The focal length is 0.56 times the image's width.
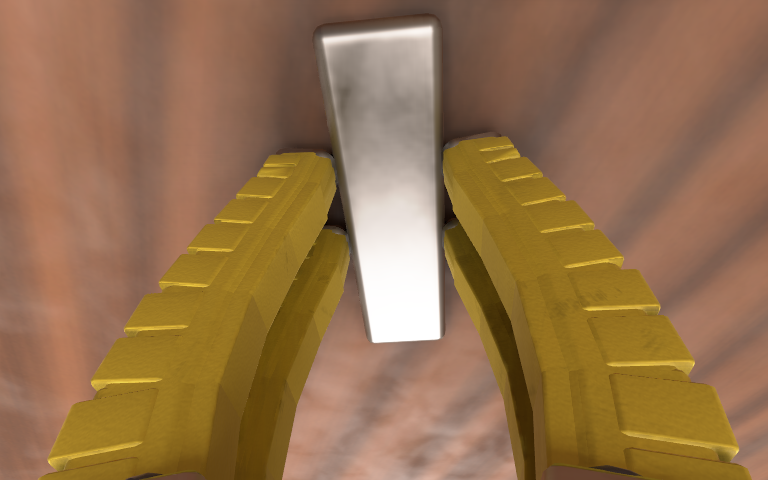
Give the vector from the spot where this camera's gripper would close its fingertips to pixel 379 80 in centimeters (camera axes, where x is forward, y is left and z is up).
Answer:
(-2.6, 0.4, 3.3)

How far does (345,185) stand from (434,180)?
0.094 feet

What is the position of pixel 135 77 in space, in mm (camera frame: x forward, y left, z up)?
(128, 73, 48)

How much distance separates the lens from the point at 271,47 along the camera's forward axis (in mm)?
123

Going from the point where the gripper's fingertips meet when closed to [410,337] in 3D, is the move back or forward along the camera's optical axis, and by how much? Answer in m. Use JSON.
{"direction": "forward", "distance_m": 0.041}

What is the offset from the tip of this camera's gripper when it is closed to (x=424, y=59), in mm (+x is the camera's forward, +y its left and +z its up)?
(-30, -8, 38)

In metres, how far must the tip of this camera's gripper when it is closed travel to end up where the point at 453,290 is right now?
0.053

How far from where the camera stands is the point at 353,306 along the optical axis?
0.614 feet

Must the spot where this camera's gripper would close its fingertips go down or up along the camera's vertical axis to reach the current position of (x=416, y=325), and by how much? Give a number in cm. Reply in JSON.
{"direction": "down", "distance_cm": 4.6}

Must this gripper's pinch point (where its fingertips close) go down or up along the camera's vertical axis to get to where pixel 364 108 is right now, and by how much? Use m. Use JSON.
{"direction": "up", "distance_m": 0.027}

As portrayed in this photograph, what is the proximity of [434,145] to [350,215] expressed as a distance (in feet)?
0.122

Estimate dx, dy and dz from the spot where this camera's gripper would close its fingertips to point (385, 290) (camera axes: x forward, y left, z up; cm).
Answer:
(2.4, 0.2, -3.0)

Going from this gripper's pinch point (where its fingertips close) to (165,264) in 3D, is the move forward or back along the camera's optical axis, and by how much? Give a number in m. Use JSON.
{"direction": "forward", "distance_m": 0.027}

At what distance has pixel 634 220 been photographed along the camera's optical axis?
0.158 metres

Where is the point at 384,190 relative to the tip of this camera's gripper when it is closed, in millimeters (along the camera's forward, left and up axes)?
(-4, 3, 6)

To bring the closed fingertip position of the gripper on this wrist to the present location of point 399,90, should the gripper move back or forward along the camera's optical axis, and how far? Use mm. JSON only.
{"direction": "back", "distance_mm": 24}

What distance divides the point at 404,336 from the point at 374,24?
0.123 metres

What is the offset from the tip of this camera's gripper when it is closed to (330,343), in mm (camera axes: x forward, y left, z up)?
(56, 28, -59)

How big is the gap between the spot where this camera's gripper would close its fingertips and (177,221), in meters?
0.080

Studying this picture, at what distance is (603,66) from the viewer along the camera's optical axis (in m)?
0.125
